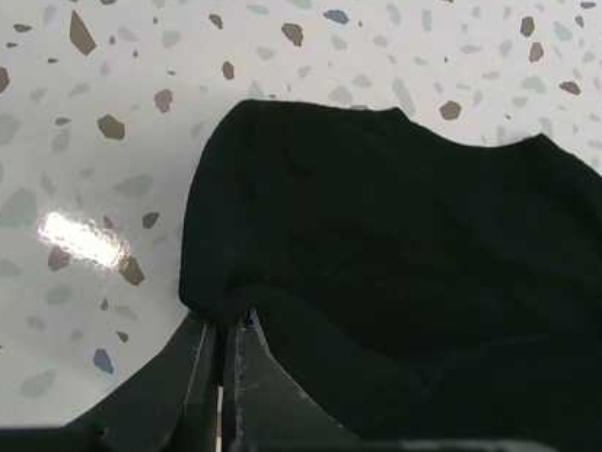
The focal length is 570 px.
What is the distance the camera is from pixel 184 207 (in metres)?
0.36

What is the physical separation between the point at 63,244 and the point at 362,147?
0.659 feet

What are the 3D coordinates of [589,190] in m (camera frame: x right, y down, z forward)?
(0.212, -0.026, 0.434)

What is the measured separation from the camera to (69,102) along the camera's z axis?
1.141 feet

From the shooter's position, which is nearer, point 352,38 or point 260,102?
point 260,102

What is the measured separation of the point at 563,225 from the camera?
1.419ft

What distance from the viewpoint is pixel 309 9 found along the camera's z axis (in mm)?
415

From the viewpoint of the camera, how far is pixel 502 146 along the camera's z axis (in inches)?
17.14

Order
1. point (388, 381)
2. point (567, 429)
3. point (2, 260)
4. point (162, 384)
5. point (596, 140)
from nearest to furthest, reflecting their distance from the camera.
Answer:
point (162, 384) → point (2, 260) → point (388, 381) → point (567, 429) → point (596, 140)

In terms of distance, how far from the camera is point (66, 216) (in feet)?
1.09

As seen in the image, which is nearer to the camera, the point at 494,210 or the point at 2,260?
the point at 2,260

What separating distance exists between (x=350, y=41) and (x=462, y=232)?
160 mm

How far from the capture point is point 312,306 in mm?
357

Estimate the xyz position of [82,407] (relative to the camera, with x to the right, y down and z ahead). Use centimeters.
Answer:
(-12.5, 10.4, 31.5)

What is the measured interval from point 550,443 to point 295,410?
368 millimetres

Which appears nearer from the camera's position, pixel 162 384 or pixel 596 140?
pixel 162 384

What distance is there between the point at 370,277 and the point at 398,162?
0.08 meters

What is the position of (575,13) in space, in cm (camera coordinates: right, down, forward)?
(23.0, -17.9, 49.2)

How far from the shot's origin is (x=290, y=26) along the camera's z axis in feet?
1.34

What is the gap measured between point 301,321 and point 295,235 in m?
0.05

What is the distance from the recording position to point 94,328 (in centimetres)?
32.5

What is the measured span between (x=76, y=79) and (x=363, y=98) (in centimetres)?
19.8

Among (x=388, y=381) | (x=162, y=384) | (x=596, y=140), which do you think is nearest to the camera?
(x=162, y=384)
